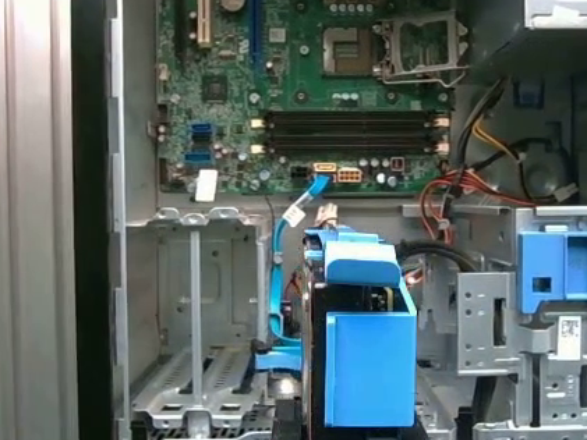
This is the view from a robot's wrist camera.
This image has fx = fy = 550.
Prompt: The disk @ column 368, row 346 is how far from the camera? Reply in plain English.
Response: The distance from the camera to the disk @ column 368, row 346 is 0.120 m.

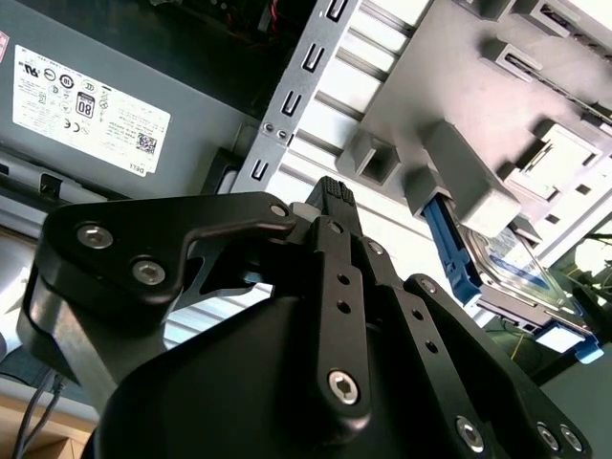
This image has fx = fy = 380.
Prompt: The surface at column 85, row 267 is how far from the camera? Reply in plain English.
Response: The distance from the camera to the surface at column 85, row 267 is 0.068 m.

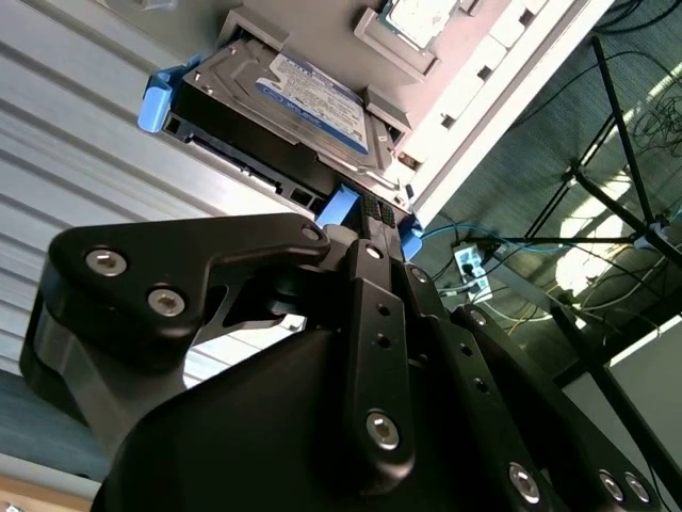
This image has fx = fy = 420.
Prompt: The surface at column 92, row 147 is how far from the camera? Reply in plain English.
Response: The distance from the camera to the surface at column 92, row 147 is 0.318 m.

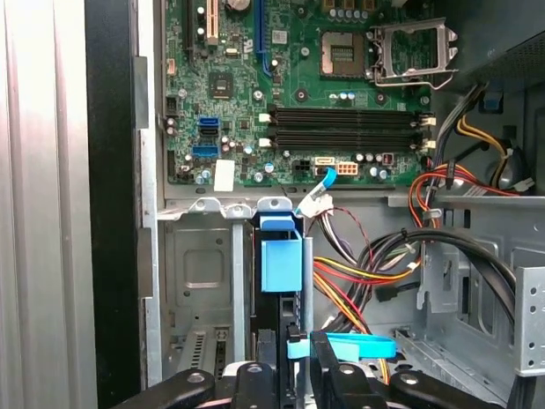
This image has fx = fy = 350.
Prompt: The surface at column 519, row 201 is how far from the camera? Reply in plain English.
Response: The distance from the camera to the surface at column 519, row 201 is 0.222 m.

